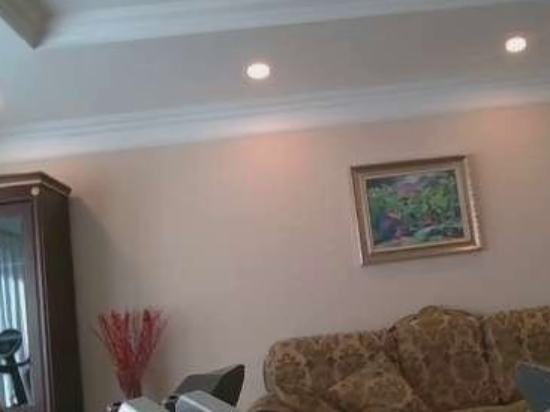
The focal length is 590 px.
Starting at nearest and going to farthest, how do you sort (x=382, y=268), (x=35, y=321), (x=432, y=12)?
(x=432, y=12) → (x=35, y=321) → (x=382, y=268)

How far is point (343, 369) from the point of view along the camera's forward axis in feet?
10.940

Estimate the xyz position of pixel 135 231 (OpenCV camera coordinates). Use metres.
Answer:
(-0.879, 0.171, 3.939)

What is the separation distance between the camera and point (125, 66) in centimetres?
340.8

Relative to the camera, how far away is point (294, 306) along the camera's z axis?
12.365 feet

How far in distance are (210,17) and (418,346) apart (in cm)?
213.9

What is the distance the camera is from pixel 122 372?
356.6 centimetres

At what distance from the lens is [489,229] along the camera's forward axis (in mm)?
3785

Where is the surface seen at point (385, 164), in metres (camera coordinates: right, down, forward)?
(0.742, -0.275, 3.891)

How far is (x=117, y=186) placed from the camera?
401.1cm

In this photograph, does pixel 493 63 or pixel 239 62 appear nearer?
pixel 239 62

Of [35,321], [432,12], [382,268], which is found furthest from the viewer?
[382,268]

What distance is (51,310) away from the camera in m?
3.511

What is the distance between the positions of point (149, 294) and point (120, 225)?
48.6 centimetres

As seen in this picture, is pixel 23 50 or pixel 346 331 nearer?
pixel 23 50

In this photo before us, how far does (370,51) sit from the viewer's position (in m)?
3.473

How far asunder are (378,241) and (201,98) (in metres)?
1.472

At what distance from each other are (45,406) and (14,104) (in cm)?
177.5

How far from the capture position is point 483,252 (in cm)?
375.6

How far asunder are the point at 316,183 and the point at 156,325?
1.361 meters

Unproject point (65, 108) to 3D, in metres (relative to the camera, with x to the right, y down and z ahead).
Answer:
(-1.284, -0.597, 3.900)

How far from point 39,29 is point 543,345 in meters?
3.190

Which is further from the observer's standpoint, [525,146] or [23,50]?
[525,146]
